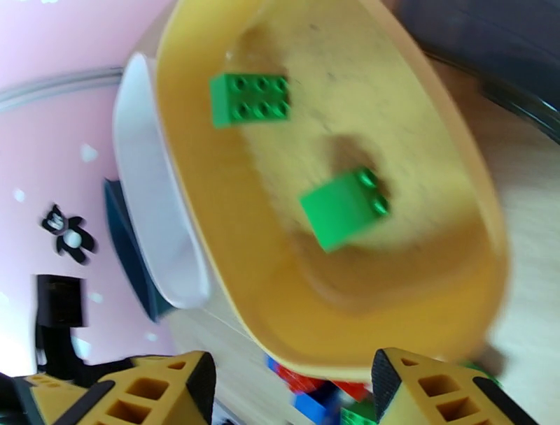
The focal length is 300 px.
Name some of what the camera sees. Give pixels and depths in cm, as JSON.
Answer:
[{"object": "shallow yellow plastic tray", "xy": [231, 273], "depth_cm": 18.5}, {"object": "white plastic tray", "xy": [150, 196], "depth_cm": 33.1}]

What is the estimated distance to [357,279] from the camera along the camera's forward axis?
0.186m

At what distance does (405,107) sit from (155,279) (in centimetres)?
30.3

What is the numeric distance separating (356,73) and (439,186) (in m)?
0.076

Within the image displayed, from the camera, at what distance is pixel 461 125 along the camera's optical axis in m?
0.066

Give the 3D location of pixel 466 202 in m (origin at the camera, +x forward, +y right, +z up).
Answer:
(0.122, 0.085, 0.008)

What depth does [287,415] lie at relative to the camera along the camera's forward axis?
32.1 cm

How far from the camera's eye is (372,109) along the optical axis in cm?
14.8

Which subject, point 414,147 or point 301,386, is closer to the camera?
point 414,147

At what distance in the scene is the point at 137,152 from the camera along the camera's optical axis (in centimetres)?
32.7

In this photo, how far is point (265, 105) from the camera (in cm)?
17.1

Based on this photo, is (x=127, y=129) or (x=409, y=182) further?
(x=127, y=129)

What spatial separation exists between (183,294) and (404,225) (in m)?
0.225

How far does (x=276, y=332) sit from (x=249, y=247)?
0.193 feet

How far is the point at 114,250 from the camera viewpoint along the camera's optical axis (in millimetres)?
545

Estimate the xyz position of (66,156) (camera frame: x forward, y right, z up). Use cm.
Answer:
(44.4, -44.5, 12.6)

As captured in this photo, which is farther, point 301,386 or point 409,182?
point 301,386

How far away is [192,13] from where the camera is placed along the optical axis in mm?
167
